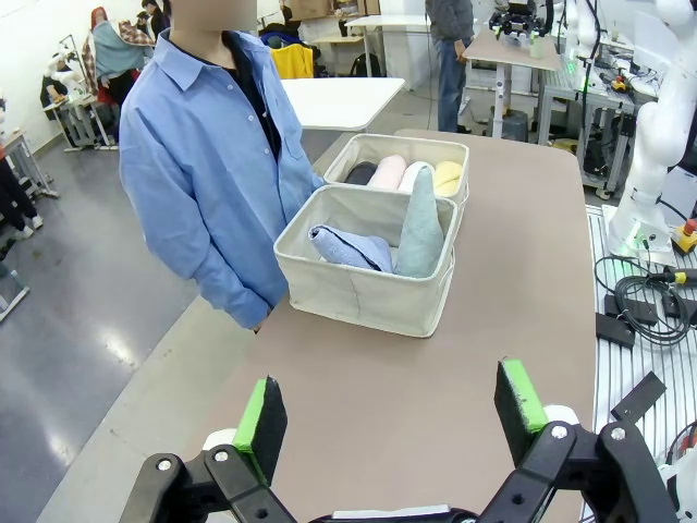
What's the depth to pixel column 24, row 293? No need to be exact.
88 in

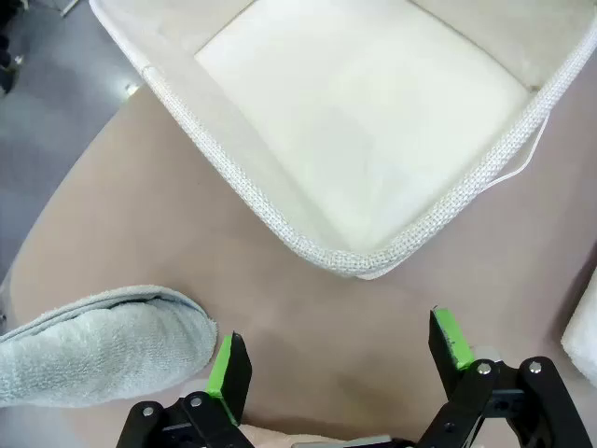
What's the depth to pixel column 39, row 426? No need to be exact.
12 in

